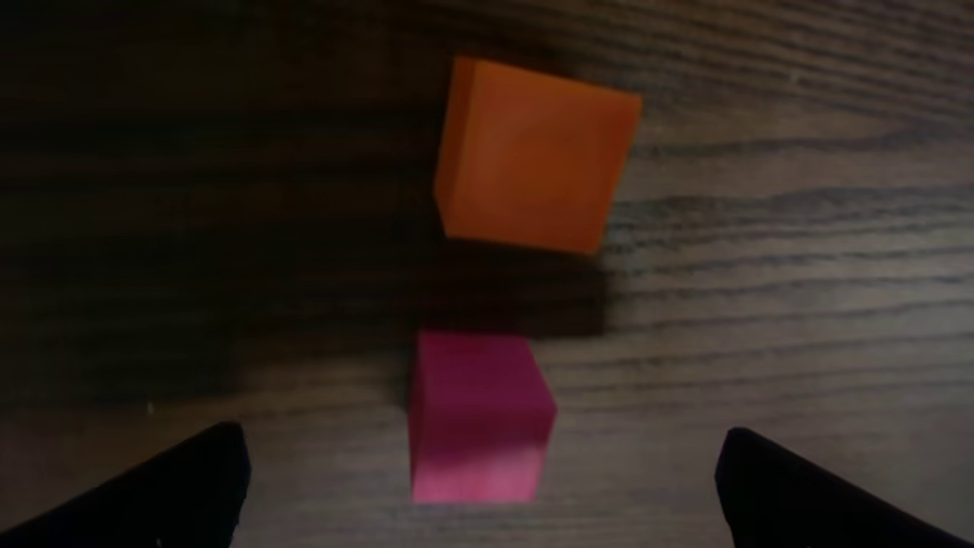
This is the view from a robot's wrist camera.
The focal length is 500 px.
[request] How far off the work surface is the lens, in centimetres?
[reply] 9.7 centimeters.
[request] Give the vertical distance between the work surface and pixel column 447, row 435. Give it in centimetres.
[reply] 2.6 centimeters.
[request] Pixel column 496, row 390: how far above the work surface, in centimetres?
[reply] 2.1 centimeters.
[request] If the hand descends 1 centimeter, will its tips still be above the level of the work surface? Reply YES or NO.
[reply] YES.
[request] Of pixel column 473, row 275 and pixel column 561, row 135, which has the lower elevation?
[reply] Pixel column 473, row 275.
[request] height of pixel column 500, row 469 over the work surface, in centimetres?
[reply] 2.6 centimeters.
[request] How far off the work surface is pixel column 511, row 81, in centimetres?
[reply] 2.7 centimeters.
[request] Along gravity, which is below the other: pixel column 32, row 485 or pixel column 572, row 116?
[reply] Pixel column 32, row 485.
